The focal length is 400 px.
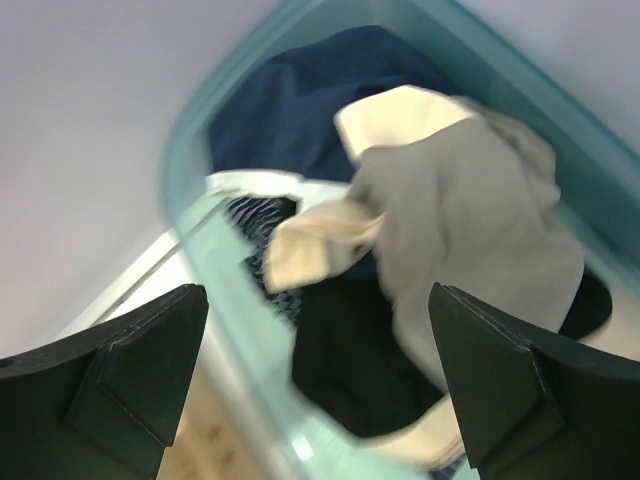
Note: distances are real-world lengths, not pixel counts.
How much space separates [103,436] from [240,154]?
0.877 ft

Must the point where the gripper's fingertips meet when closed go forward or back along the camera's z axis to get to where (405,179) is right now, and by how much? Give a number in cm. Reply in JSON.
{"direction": "forward", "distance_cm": 5.3}

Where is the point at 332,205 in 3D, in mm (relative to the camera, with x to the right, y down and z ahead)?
(9, -20, 233)

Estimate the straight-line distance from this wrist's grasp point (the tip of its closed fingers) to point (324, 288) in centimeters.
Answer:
11.8

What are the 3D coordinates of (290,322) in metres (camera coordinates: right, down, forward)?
(-0.021, 0.064, 0.299)

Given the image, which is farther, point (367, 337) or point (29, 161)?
point (29, 161)

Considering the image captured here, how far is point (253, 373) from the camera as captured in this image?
33.9 cm

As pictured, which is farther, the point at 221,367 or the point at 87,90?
the point at 221,367

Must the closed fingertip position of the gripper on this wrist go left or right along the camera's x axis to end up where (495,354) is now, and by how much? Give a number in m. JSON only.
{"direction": "right", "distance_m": 0.046}

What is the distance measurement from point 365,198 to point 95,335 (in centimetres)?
15.7

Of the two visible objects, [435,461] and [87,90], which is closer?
[435,461]

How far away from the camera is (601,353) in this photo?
79 millimetres

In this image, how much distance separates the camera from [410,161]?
209mm

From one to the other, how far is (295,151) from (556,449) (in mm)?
255

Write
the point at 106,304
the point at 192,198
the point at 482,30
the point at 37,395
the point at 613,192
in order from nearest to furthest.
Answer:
1. the point at 37,395
2. the point at 613,192
3. the point at 482,30
4. the point at 192,198
5. the point at 106,304

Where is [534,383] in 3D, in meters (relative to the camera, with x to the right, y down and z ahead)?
(0.042, 0.028, 0.077)

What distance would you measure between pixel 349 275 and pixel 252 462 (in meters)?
0.183

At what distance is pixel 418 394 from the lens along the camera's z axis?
23.9cm

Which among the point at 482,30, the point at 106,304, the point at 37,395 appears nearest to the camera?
the point at 37,395

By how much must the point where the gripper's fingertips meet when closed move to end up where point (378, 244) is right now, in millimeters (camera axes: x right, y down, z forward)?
(35, -16, 58)

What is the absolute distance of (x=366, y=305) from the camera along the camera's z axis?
0.251 m

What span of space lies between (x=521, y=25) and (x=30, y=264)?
41.5 centimetres

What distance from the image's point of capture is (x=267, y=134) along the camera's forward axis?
1.020 feet

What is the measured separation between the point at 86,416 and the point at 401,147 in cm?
18.8

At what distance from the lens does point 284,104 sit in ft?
0.962

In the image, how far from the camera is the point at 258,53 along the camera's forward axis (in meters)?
0.299

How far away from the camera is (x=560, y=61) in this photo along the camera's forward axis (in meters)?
0.199
